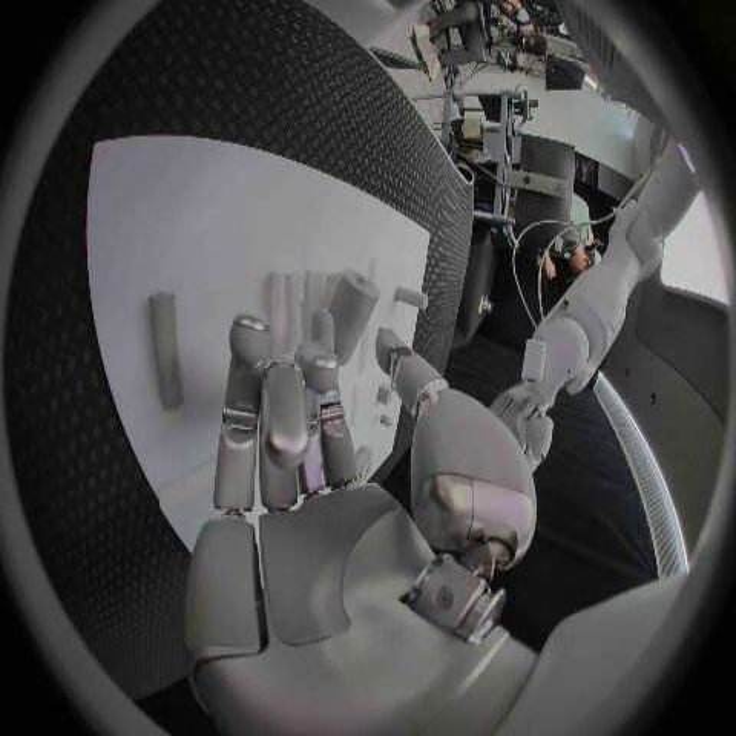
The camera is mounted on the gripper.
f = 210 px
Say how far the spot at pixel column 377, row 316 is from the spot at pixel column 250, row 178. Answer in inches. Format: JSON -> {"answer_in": 7}
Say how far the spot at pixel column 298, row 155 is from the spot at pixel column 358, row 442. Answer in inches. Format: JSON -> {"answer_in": 11}
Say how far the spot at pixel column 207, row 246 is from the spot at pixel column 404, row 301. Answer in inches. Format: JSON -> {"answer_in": 8}
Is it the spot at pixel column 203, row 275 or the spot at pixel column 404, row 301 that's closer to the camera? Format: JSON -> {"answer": "spot at pixel column 203, row 275"}
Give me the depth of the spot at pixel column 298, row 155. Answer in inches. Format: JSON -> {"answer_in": 5}
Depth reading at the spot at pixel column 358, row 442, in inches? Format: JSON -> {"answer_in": 12}
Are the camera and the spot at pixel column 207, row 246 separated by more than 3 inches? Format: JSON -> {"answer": true}
